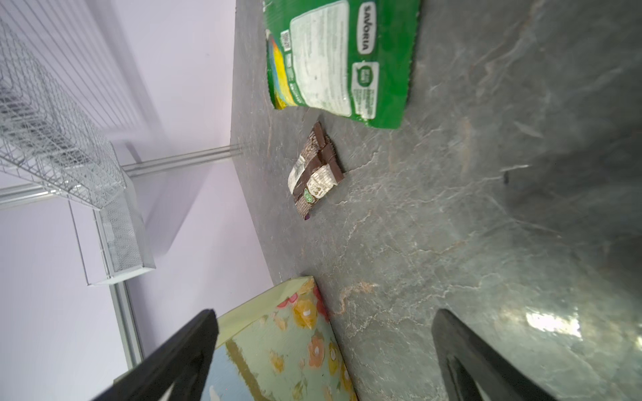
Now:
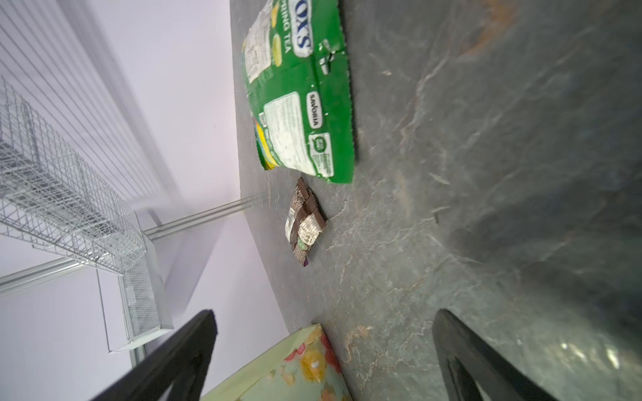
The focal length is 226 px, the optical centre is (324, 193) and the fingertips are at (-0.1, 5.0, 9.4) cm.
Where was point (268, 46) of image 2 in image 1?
out of view
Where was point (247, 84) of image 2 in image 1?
out of view
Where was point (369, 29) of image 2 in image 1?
out of view
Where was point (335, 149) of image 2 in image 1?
[384, 84]
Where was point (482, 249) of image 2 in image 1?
[564, 216]
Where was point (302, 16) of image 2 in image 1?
out of view
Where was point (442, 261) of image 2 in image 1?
[497, 225]
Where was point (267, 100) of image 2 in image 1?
[298, 12]
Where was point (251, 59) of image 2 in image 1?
out of view
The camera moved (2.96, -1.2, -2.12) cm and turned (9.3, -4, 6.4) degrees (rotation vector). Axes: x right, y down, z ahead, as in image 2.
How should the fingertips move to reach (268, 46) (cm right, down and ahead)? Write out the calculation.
Match in image 1: out of view, so can't triangulate
Estimated depth: about 16.7 cm
Right of the camera: about -4.2 cm
Down from the camera: about -10.2 cm
Offset = (right, down, depth) - fingertips = (-4.2, -10.2, 16.7) - (-0.1, 5.0, 9.4) = (-4.1, -15.2, 7.3) cm
Between the fingers? no
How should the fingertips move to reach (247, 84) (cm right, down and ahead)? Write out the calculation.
Match in image 1: out of view, so can't triangulate
Estimated depth: about 22.1 cm
Right of the camera: about -7.6 cm
Down from the camera: about -10.0 cm
Offset = (right, down, depth) - fingertips = (-7.6, -10.0, 22.1) - (-0.1, 5.0, 9.4) = (-7.5, -15.0, 12.7) cm
Between the fingers? no
